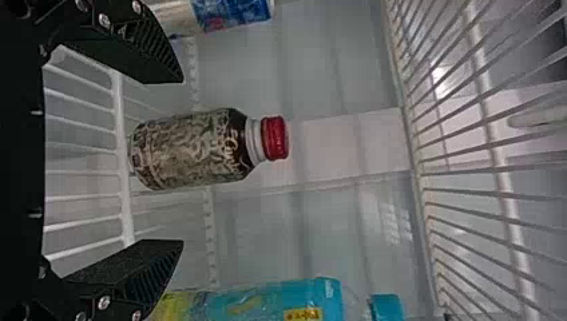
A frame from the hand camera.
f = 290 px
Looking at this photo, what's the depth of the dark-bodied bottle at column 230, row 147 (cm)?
22.9 cm.
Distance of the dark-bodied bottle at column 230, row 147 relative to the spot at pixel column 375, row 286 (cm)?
About 27.8 cm apart.
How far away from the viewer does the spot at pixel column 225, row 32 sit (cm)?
It's roughly 42.6 cm from the lens.
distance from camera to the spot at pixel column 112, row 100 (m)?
The camera is 0.238 m from the spot at pixel column 112, row 100.
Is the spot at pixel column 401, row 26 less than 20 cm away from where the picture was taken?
nope
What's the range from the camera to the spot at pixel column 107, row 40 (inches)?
The spot at pixel column 107, row 40 sits about 4.6 in away.
